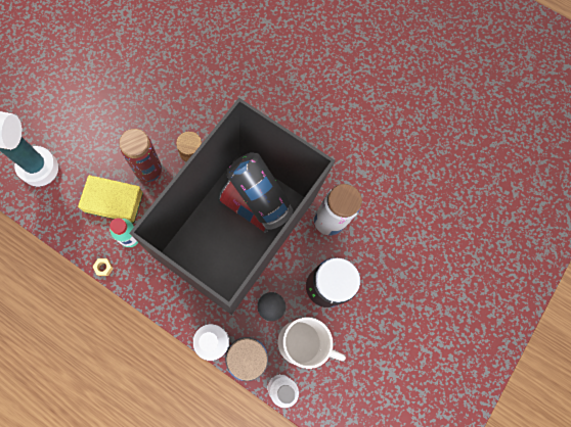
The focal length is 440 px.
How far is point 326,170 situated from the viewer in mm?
745

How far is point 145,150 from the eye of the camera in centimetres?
81.0

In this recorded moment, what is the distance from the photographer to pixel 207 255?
0.899 m

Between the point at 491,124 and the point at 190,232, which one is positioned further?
the point at 491,124

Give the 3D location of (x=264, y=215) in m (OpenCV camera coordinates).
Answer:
(-0.040, 0.004, 0.801)

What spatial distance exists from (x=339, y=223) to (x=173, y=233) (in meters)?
0.334

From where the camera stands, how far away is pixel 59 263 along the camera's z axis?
1.737m

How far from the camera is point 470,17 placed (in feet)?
3.731

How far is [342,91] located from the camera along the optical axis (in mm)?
1045

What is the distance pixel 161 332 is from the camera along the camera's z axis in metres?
1.705

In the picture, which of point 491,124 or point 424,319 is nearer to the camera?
point 424,319

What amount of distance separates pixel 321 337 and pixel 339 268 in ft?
0.488

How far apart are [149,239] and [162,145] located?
27.5 centimetres

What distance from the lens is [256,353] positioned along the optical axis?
768 mm

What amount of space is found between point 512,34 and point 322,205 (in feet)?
2.258

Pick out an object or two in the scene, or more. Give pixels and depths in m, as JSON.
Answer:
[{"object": "jar", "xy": [338, 209], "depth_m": 0.805}, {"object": "bottle", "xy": [122, 232], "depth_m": 0.807}]

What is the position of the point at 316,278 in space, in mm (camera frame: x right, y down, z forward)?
(55, 119, 798)
